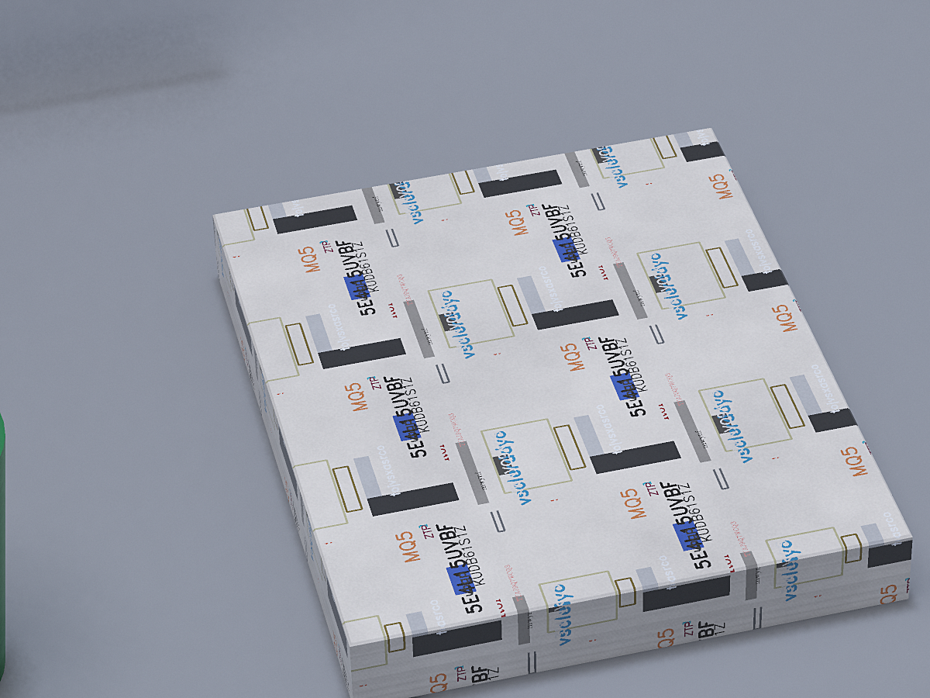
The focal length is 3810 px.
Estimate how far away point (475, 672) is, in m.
1.208
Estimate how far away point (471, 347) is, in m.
1.292
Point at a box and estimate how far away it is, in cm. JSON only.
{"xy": [551, 416], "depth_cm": 126.4}
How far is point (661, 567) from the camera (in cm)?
120.9
